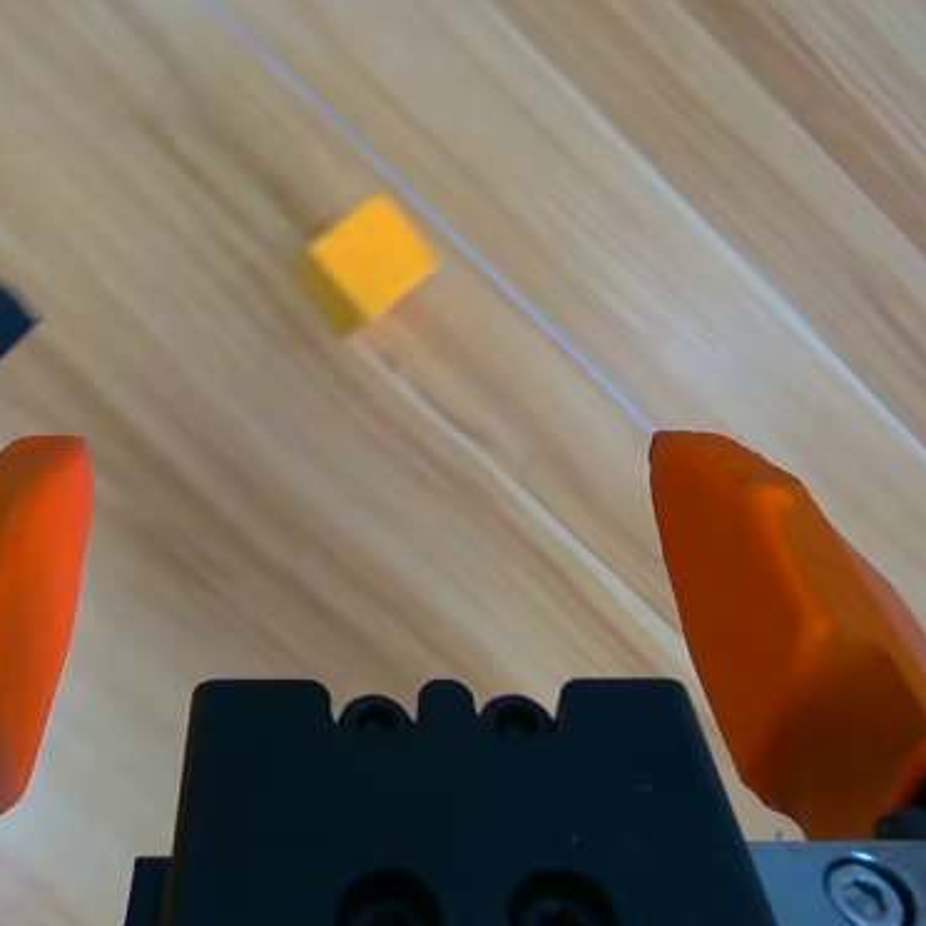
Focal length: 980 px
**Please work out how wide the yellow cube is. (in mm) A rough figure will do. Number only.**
50

